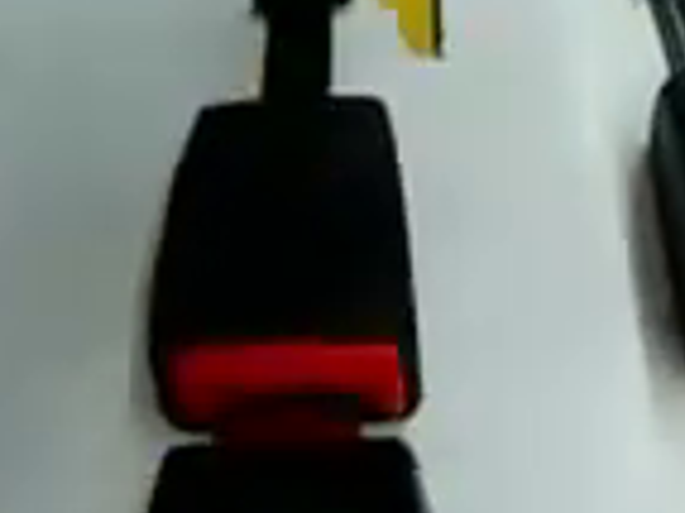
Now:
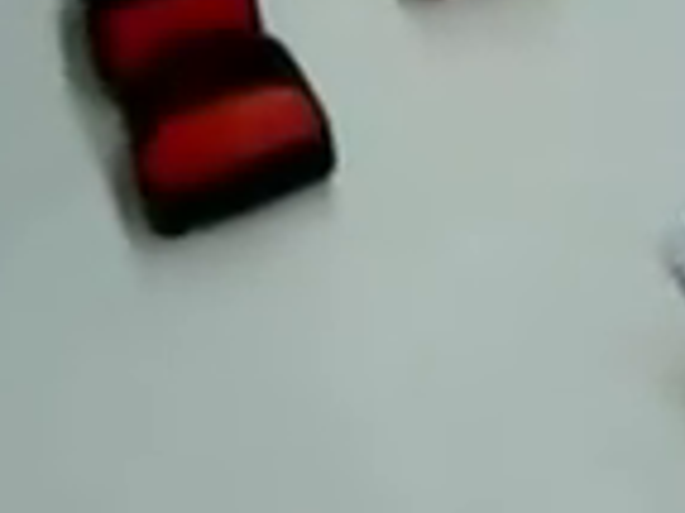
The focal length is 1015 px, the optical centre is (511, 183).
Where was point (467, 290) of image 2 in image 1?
out of view
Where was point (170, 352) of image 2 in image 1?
out of view
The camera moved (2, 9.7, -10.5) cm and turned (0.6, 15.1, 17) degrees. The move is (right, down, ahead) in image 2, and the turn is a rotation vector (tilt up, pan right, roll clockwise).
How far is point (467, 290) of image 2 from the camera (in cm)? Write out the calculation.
In image 1: out of view, so can't triangulate
Estimated depth ≈ 24.3 cm
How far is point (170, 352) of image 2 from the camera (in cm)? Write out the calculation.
In image 1: out of view, so can't triangulate
Estimated depth ≈ 22.3 cm
